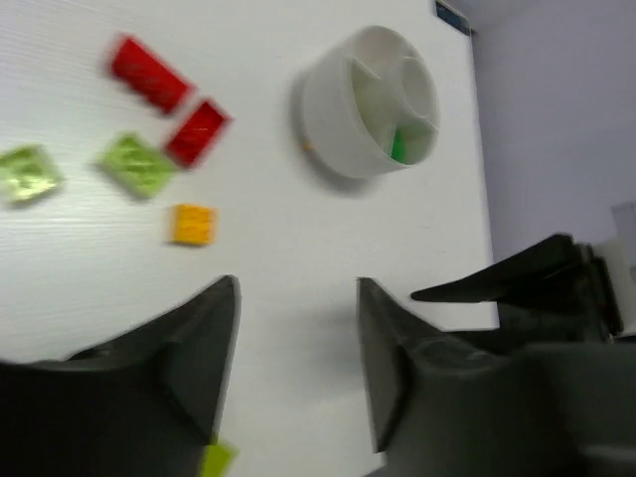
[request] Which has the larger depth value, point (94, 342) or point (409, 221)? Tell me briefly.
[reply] Seen from the camera, of point (94, 342) and point (409, 221) the further one is point (409, 221).
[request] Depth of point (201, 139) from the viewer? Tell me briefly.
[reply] The camera sees point (201, 139) at a depth of 343 mm.
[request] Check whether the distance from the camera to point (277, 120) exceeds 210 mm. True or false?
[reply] True.
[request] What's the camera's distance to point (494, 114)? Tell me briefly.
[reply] Measured from the camera, point (494, 114) is 748 mm away.
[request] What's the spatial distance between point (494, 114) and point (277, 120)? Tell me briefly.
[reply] Taking depth into account, point (494, 114) and point (277, 120) are 521 mm apart.
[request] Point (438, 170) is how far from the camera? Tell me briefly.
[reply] Measured from the camera, point (438, 170) is 612 mm away.
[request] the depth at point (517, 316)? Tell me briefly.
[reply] From the viewpoint of this photo, point (517, 316) is 302 mm away.
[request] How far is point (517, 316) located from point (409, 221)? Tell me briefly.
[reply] Measured in 3D, the distance from point (517, 316) to point (409, 221) is 266 mm.
